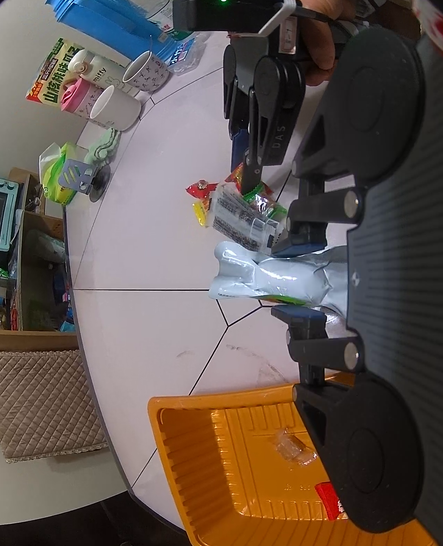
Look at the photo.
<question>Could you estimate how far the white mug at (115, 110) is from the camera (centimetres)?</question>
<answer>40.2</answer>
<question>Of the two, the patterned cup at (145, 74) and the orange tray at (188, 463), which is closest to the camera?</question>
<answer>orange tray</answer>
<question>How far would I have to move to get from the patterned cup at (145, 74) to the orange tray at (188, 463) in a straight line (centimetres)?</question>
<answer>61.9</answer>
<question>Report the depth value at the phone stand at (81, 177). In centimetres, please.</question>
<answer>44.0</answer>
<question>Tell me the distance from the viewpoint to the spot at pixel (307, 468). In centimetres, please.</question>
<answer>19.1</answer>
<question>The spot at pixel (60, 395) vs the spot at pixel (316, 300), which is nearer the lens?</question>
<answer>spot at pixel (316, 300)</answer>
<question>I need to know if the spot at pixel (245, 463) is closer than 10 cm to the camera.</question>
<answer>Nope.</answer>
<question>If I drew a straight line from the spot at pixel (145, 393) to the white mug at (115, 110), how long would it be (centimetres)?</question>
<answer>50.8</answer>
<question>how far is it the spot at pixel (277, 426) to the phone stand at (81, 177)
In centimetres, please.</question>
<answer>52.8</answer>
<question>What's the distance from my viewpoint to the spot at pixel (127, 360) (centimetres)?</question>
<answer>36.5</answer>
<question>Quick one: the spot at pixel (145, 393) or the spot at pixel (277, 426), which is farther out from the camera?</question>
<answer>spot at pixel (145, 393)</answer>
